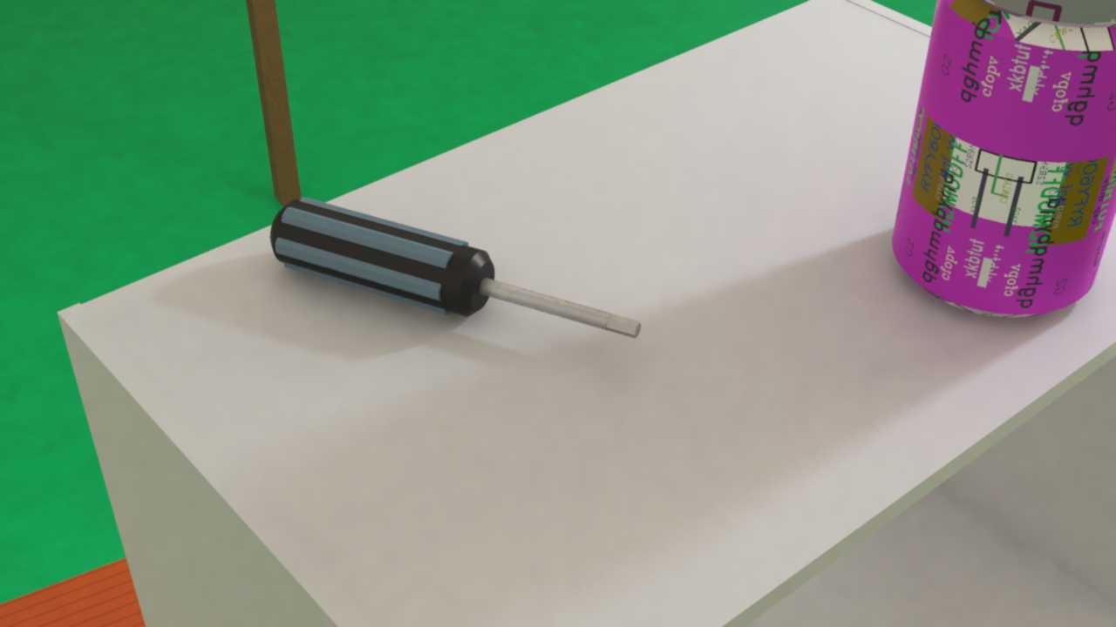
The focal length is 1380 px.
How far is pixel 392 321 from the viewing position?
0.46 metres

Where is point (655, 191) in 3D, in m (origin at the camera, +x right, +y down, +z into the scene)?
(0.037, -0.047, 0.526)

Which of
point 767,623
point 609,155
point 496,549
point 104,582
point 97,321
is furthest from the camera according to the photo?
point 104,582

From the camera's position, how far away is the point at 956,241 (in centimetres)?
45.0

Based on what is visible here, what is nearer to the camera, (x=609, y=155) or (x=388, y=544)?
(x=388, y=544)

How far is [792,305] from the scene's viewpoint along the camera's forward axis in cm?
47.1

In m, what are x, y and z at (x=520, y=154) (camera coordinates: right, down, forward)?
(-0.015, -0.063, 0.546)

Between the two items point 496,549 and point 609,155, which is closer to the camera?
point 496,549

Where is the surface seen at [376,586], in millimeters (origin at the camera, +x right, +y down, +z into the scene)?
(-49, 74, 373)

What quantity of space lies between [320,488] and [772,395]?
0.14 m

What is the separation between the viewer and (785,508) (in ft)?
1.30

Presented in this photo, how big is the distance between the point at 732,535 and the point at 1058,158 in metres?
0.15

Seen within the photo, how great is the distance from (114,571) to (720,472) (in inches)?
28.82

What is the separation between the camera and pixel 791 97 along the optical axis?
1.913ft

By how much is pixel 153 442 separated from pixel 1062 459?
1.439 feet

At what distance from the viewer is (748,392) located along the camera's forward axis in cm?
43.6

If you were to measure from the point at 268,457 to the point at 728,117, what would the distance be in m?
0.25

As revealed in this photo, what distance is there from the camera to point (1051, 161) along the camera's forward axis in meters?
0.42

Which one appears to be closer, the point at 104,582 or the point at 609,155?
the point at 609,155

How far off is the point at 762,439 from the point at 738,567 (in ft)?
0.17

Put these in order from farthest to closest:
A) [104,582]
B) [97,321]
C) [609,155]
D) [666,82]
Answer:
[104,582]
[666,82]
[609,155]
[97,321]

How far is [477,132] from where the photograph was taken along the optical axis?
317.3 centimetres

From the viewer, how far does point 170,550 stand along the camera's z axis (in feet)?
1.56
